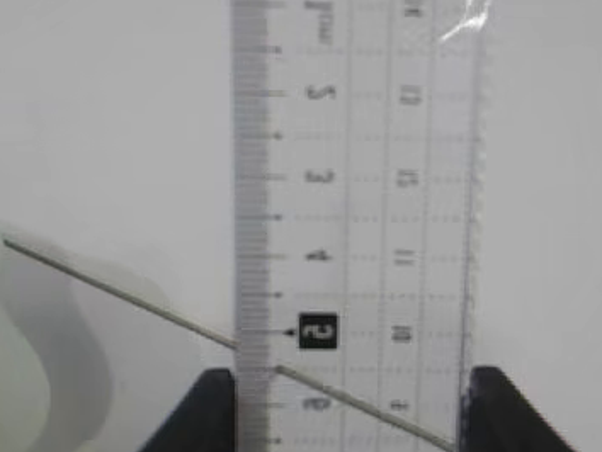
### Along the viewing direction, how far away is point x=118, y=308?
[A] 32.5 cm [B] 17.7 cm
A

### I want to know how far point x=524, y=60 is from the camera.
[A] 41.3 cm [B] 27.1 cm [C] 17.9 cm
A

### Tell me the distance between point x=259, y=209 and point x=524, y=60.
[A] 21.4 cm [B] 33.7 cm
B

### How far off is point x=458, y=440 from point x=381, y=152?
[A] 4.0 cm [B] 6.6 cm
A

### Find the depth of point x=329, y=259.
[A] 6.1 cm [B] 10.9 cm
B

